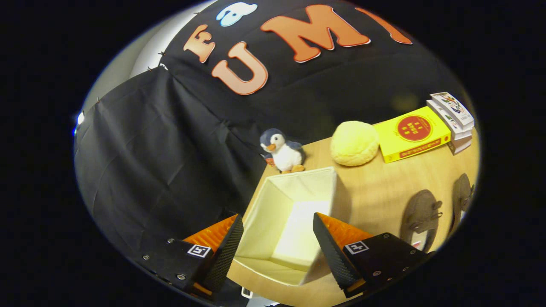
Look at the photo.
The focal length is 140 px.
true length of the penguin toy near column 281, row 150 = 21cm
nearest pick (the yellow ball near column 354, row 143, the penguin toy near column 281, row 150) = the yellow ball
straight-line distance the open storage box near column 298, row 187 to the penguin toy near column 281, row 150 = 21cm
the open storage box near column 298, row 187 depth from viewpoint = 35cm
